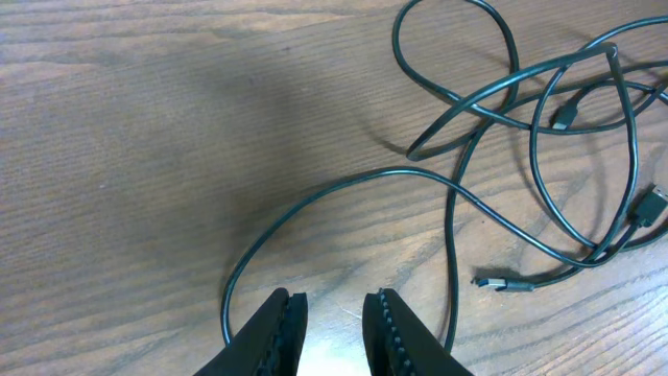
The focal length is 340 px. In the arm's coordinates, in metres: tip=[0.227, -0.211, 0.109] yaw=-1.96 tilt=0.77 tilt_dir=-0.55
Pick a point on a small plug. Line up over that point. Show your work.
Small plug: pixel (650, 208)
Spot straight below the gripper: (302, 299)
Gap right in the picture ≈ 0.257 m
Gap up in the picture ≈ 0.067 m
Picture right, in the arm's axes = (cos(yaw), sin(yaw)) = (cos(-1.96), sin(-1.96)) = (-0.379, -0.925)
Picture up, in the arm's axes = (-sin(yaw), cos(yaw)) = (0.925, -0.379)
Move = gap right · picture right + gap up · picture up = 0.257 · (-0.379, -0.925) + 0.067 · (0.925, -0.379) = (-0.035, -0.263) m
Target = tip + move = (0.227, -0.211) + (-0.035, -0.263) = (0.192, -0.474) m
Length of the move = √((-0.035)² + (-0.263)²) = 0.265 m
Lined up to begin with (within 0.02 m)? 0.265 ≥ 0.02, so no
